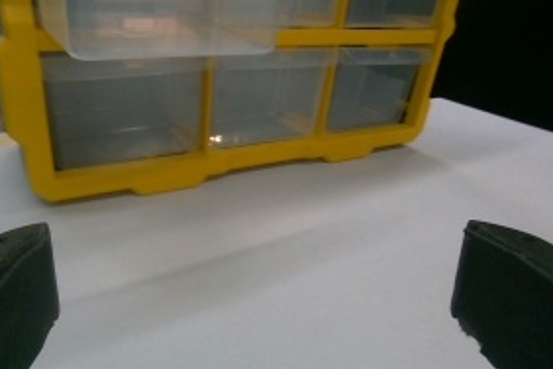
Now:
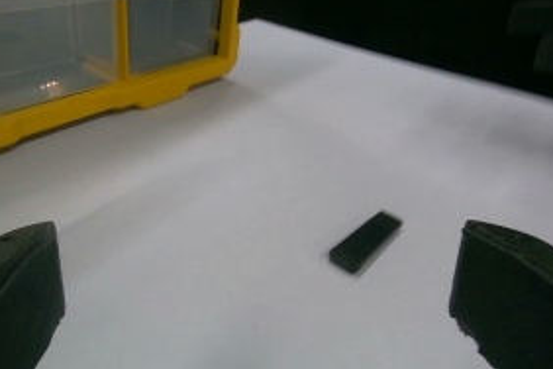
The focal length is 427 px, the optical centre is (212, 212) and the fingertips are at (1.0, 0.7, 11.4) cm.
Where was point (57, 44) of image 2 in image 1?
[262, 101]
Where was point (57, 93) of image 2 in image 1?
[262, 138]
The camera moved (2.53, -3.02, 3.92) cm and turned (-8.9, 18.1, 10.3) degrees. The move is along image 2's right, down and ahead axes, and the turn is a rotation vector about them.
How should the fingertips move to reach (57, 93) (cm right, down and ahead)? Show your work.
Same point in image 1: (262, 138)
Lens distortion: small
With the camera's turn undone = (262, 138) rotated by (8.9, -18.1, -10.3) degrees = (104, 69)
Disparity in x = 104 − 57 = 47 px
Pixels from centre = 104 − 212 = -108 px
Depth = (focal length × move right − pixels from centre × move ahead) ÷ disparity = (427 × 2.53 − (-108) × 3.92) ÷ 47 = (1080.31 − (-423.36)) ÷ 47 = 1503.67 ÷ 47 = 32.0 cm
Right of the camera = (x − centre x) × depth ÷ focal length = (57 − 212) × 32.0 ÷ 427 = -11.6 cm
Down from the camera = (y − centre y) × depth ÷ focal length = (93 − 212) × 32.0 ÷ 427 = -8.9 cm
From the fingertips = (right, down, depth) − fingertips = (-11.6, -8.9, 32.0) − (1.0, 0.7, 11.4) = (-12.6, -9.6, 20.6) cm
Would closing now pinch that exact spot? no
